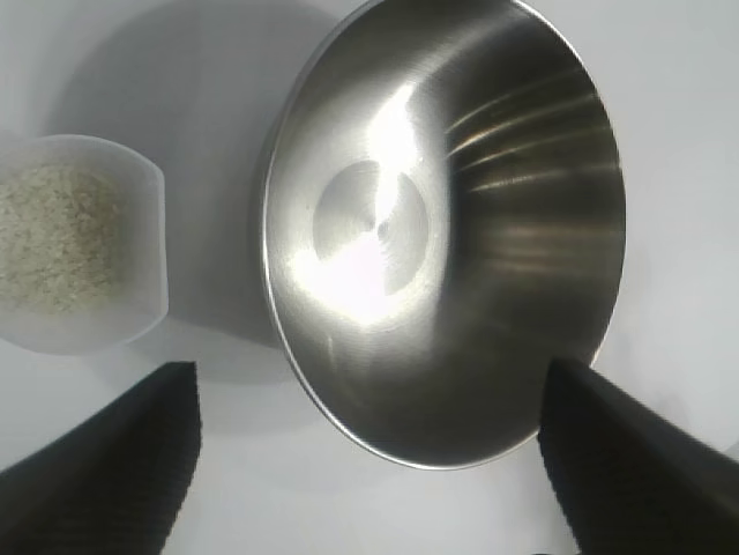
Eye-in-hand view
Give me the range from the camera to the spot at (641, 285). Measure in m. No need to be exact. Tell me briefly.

The z-distance from the camera to the spot at (641, 285) is 0.45 meters.

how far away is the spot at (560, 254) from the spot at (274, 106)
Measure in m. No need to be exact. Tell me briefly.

The real-world distance between the spot at (274, 106) and the spot at (560, 254) is approximately 0.18 meters.

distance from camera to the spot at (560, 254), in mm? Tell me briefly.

The distance from the camera to the spot at (560, 254) is 332 millimeters.

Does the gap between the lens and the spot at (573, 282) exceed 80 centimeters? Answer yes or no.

No.

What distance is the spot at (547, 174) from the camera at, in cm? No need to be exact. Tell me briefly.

The spot at (547, 174) sits 33 centimeters from the camera.

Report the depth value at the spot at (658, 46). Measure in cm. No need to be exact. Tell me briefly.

Seen from the camera, the spot at (658, 46) lies at a depth of 44 centimeters.

